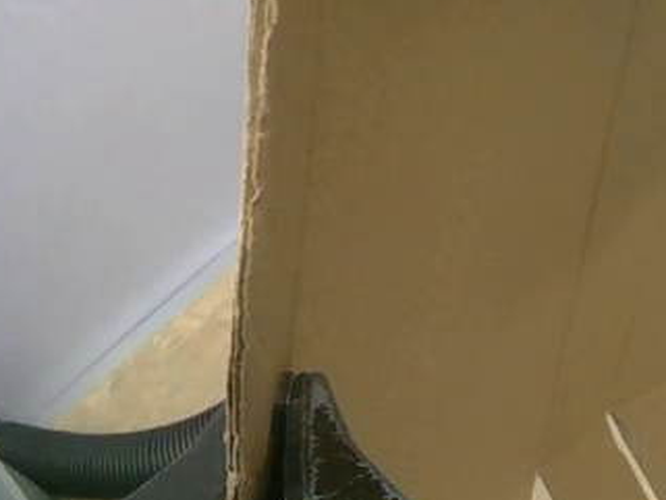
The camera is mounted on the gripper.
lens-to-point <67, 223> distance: 67.4 cm
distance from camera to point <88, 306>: 72.3 cm
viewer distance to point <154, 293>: 74.3 cm
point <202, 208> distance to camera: 73.3 cm
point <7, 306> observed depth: 68.4 cm
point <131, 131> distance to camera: 66.3 cm
